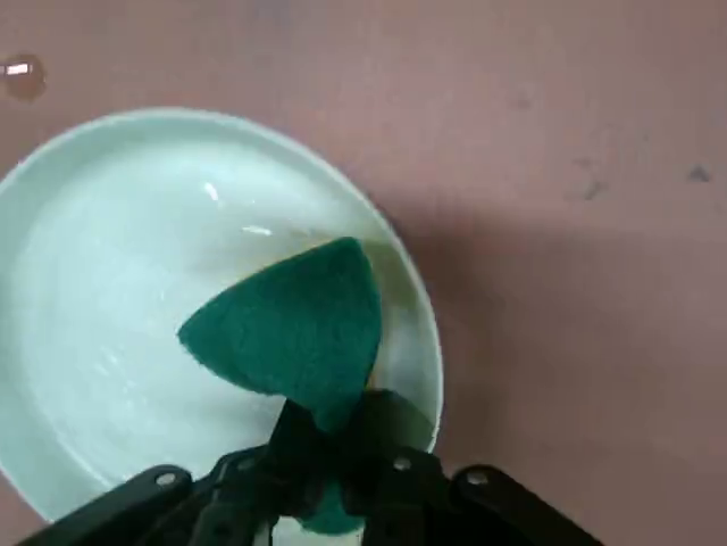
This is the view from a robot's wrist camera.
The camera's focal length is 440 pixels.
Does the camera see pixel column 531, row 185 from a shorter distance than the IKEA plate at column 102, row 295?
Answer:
yes
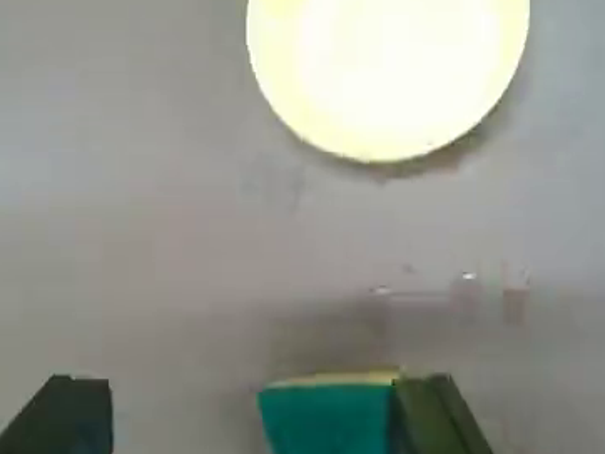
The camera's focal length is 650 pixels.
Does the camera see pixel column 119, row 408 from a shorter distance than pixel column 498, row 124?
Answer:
no
